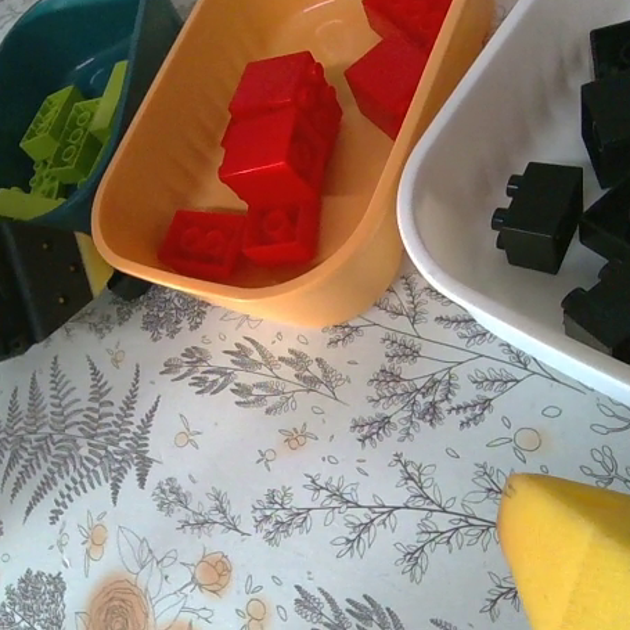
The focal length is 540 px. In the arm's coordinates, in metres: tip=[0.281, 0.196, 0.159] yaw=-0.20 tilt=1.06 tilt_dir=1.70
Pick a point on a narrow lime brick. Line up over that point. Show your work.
Narrow lime brick: pixel (39, 141)
Going straight down, the gripper lands at: (435, 560)
Offset right in the picture ≈ -0.231 m
Offset up in the picture ≈ 0.302 m
Picture right, in the arm's axes = (cos(yaw), sin(yaw)) = (cos(-0.20), sin(-0.20)) = (0.980, -0.199)
Picture up, in the arm's axes = (-sin(yaw), cos(yaw)) = (0.199, 0.980)
Move = offset right × picture right + offset up × picture up = -0.231 × (0.980, -0.199) + 0.302 × (0.199, 0.980) = (-0.166, 0.342) m
Goal = tip + move = (0.281, 0.196) + (-0.166, 0.342) = (0.115, 0.538) m
Distance to move = √((-0.166)² + 0.342²) = 0.380 m
Lined up to begin with (within 0.02 m)? 0.380 ≥ 0.02, so no
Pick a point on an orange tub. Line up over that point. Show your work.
Orange tub: pixel (255, 13)
Going straight down, the gripper lands at: (435, 560)
Offset right in the picture ≈ -0.042 m
Offset up in the picture ≈ 0.316 m
Picture right, in the arm's axes = (cos(yaw), sin(yaw)) = (cos(-0.20), sin(-0.20)) = (0.980, -0.199)
Picture up, in the arm's axes = (-sin(yaw), cos(yaw)) = (0.199, 0.980)
Move = offset right × picture right + offset up × picture up = -0.042 × (0.980, -0.199) + 0.316 × (0.199, 0.980) = (0.022, 0.318) m
Goal = tip + move = (0.281, 0.196) + (0.022, 0.318) = (0.303, 0.514) m
Distance to move = √(0.022² + 0.318²) = 0.319 m
Lined up to begin with (within 0.02 m)? 0.319 ≥ 0.02, so no
